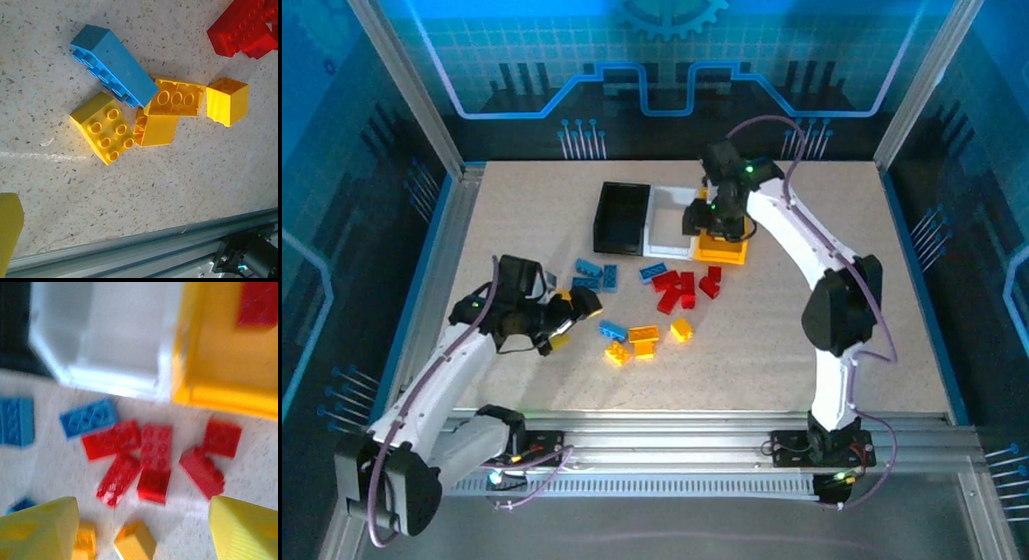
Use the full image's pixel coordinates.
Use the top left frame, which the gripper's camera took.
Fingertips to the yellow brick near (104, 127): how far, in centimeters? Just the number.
11.9
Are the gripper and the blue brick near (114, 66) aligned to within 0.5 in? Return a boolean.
false
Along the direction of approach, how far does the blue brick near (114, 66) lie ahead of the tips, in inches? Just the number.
4.1
